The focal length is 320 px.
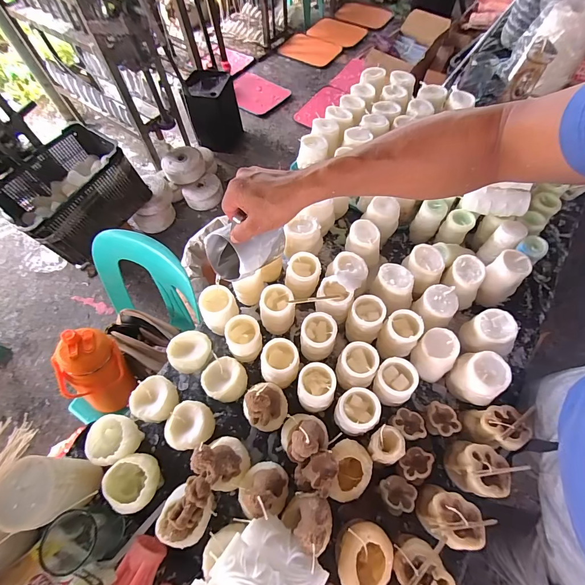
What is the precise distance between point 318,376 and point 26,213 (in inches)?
58.25

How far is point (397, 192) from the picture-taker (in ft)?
1.34

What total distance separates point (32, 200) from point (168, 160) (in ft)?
1.99

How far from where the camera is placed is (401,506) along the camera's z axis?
45.7 centimetres

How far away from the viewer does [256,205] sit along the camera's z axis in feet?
1.30

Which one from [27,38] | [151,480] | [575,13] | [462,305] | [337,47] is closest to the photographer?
[151,480]

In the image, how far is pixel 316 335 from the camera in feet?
1.80

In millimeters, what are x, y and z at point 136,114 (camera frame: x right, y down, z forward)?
(-743, -846, 1514)

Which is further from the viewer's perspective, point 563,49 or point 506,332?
point 563,49

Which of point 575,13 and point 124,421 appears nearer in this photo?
point 124,421

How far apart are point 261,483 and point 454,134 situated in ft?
1.60

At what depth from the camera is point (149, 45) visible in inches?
51.64

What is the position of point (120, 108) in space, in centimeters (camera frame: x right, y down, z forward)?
(-84.2, -90.4, 156.3)

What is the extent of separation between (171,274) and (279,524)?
521 mm

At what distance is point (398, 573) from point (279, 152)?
1.86 metres

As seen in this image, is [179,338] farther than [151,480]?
Yes

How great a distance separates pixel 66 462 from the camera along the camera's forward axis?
481 millimetres

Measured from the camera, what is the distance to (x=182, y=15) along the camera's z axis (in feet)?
5.53

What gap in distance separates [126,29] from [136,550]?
1585 millimetres

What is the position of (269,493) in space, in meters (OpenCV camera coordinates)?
(-0.030, 0.258, 0.410)

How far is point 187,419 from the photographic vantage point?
513 millimetres

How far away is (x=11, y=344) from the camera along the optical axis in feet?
4.55

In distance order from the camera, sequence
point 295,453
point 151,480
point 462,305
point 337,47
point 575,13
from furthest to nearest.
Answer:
point 337,47
point 575,13
point 462,305
point 151,480
point 295,453
